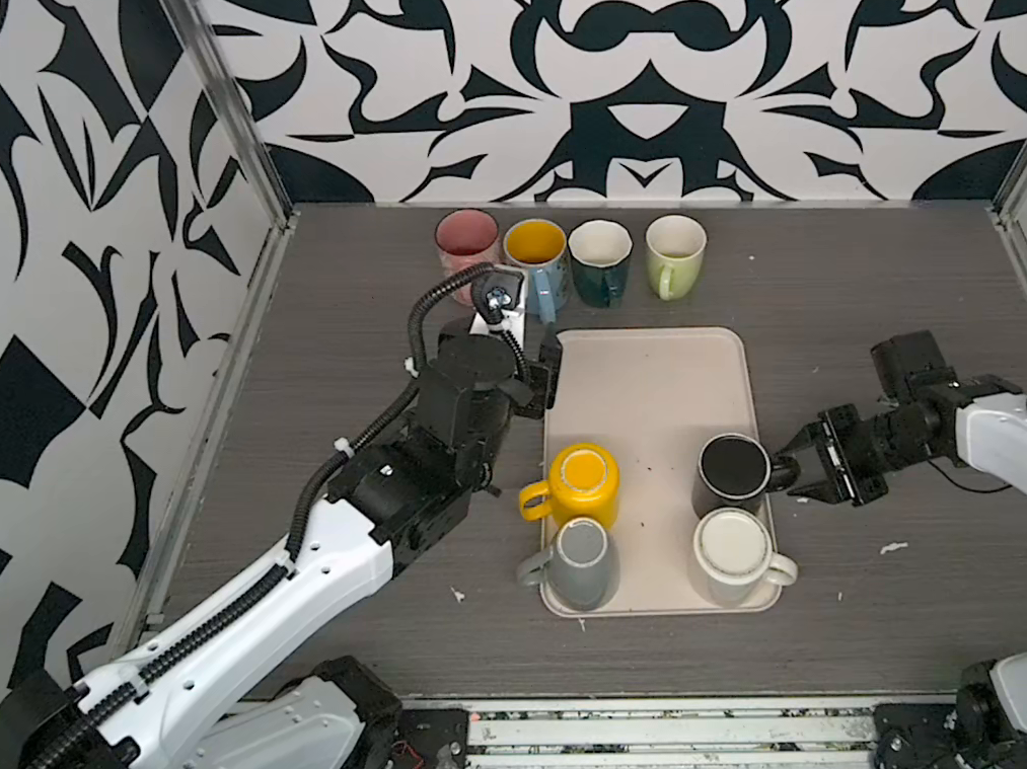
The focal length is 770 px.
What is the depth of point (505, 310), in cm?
64.4
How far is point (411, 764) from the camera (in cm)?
73.9
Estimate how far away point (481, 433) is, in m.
0.584
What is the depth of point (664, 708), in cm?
78.9
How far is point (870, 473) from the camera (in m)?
0.786
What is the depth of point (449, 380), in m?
0.550
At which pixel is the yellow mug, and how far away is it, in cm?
(583, 481), 83.7 cm
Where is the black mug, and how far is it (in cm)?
(737, 468), 84.8 cm
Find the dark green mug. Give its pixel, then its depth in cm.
(600, 275), 102.8 cm
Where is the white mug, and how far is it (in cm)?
(737, 554), 80.1 cm
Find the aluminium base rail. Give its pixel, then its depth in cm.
(578, 754), 76.0 cm
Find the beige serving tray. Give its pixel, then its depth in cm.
(649, 398), 101.3 cm
